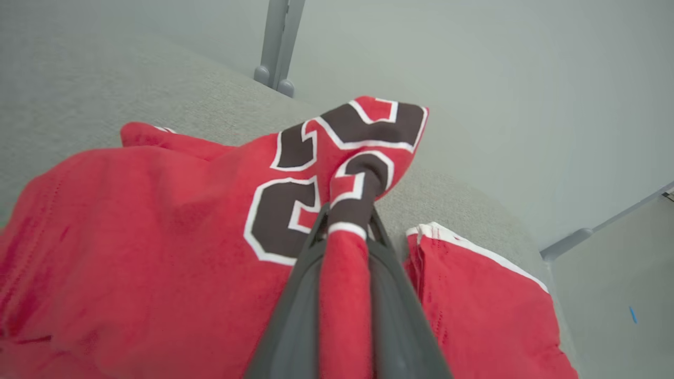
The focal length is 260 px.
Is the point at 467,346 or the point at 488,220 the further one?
the point at 488,220

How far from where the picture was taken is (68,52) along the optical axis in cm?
25.7

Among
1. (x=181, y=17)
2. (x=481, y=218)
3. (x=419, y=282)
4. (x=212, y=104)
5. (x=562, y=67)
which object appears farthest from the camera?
(x=181, y=17)

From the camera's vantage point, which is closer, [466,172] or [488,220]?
[488,220]

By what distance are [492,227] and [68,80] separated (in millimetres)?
498

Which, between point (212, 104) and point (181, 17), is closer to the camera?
point (212, 104)

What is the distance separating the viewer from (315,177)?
0.118 metres

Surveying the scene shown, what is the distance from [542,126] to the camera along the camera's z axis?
570 mm

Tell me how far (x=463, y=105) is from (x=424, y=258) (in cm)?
50.8

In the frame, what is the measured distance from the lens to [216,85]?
1.045ft

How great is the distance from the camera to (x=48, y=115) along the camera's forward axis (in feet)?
0.659

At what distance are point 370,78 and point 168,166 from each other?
0.541 meters

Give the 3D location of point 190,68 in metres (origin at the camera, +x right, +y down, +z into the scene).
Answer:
(-0.187, -0.152, 0.324)

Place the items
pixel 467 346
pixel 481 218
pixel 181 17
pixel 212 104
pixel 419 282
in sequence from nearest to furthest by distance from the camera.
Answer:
1. pixel 467 346
2. pixel 419 282
3. pixel 212 104
4. pixel 481 218
5. pixel 181 17

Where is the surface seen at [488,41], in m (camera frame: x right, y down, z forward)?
(0.294, -0.286, 0.496)

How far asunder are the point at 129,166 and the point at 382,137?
0.466ft

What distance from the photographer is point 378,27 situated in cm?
52.8

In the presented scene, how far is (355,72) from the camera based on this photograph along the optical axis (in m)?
0.599

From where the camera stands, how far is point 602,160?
58.1 cm

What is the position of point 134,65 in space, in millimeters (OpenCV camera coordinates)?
(-229, -139, 282)

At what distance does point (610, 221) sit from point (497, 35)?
61.2 centimetres

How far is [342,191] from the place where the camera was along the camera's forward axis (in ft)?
0.299

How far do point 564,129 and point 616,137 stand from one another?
0.366ft
